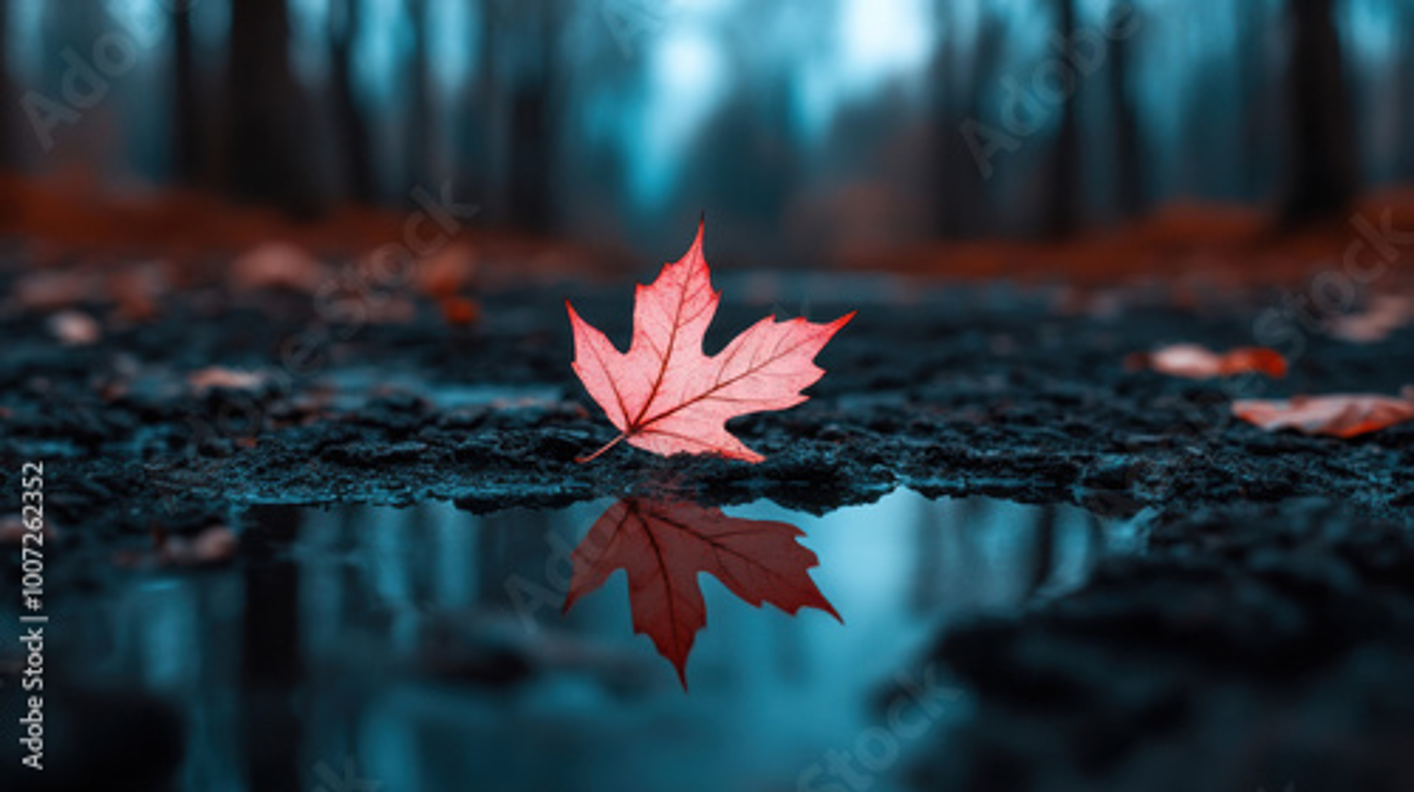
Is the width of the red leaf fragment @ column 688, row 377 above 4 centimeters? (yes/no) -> yes
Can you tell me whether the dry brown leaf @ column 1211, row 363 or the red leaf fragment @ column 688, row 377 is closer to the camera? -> the red leaf fragment
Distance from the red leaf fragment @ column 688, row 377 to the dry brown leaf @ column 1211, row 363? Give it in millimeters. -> 348 millimeters
